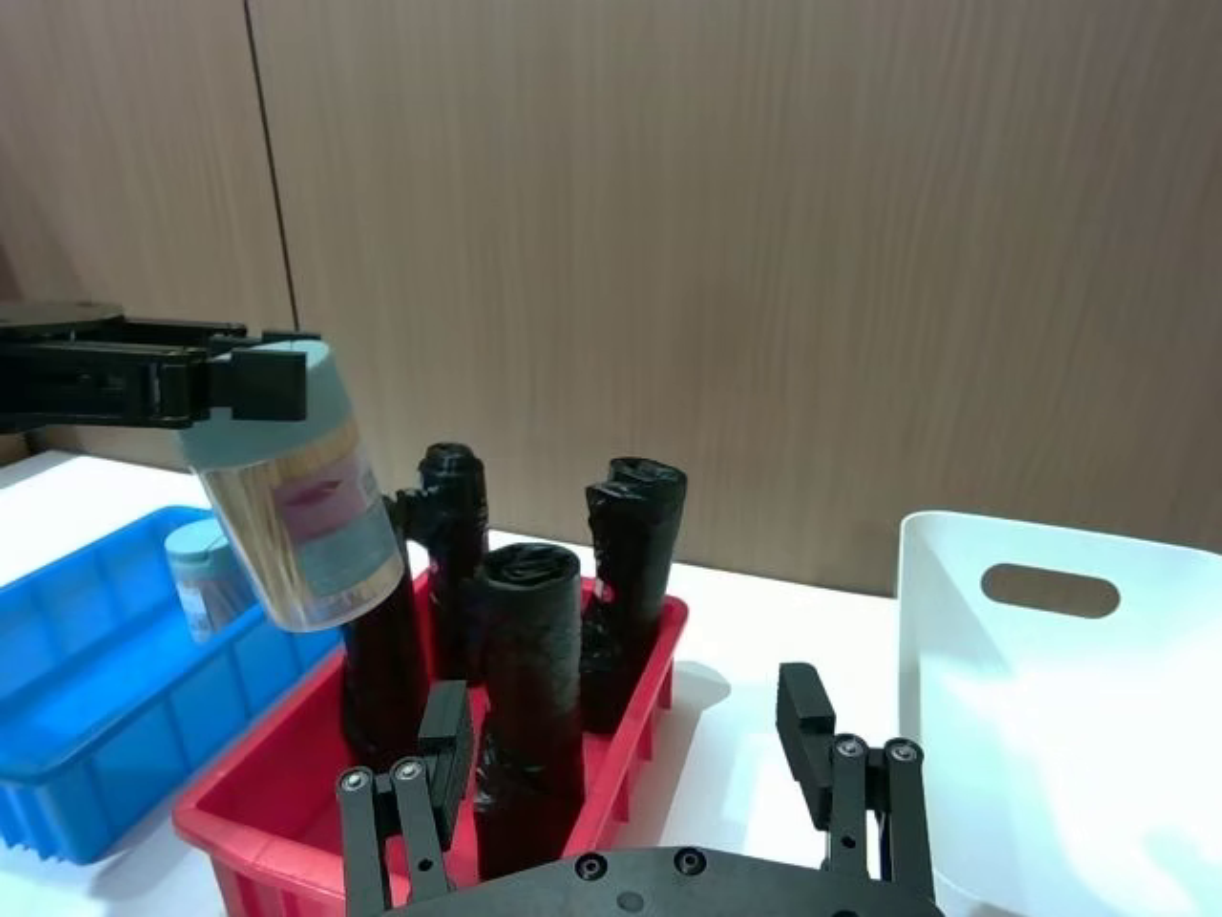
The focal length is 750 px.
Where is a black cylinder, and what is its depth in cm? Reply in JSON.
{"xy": [527, 583], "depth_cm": 32.5}
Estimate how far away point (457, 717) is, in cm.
14.7
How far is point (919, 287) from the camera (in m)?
0.516
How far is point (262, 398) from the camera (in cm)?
19.4
